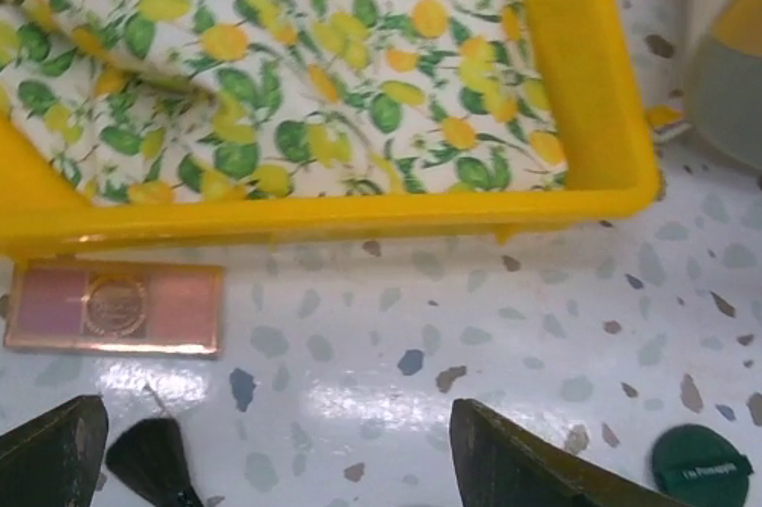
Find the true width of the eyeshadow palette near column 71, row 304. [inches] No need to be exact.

around 2 inches

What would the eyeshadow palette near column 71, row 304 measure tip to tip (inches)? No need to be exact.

around 4 inches

